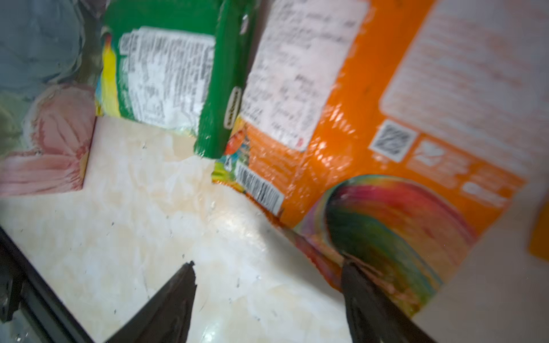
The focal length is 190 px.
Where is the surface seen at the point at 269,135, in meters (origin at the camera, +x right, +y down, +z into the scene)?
(0.001, -0.013, 0.100)

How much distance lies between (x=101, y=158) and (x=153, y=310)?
0.182 meters

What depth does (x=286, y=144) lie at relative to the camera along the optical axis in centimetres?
9.5

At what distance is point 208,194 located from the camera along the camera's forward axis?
0.142 m

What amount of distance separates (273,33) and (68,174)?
8.77 inches

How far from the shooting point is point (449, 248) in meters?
0.072

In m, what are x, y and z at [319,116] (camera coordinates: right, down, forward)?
(0.023, -0.019, 0.084)

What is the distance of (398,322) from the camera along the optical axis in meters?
0.059

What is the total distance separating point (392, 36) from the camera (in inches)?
2.67

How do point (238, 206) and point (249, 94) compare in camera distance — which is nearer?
point (249, 94)

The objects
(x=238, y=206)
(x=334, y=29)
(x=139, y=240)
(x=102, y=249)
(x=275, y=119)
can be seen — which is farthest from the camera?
(x=102, y=249)

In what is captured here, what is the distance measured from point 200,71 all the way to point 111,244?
0.181 m

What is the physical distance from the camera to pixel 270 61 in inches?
3.79

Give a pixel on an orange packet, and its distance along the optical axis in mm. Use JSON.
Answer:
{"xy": [371, 149], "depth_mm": 77}

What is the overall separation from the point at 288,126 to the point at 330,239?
55mm

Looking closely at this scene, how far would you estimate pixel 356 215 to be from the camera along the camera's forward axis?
0.274ft

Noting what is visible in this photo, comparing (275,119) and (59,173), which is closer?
(275,119)

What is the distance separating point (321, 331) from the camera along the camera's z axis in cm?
11.2

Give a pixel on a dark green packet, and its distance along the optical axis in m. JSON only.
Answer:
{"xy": [219, 74], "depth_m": 0.107}
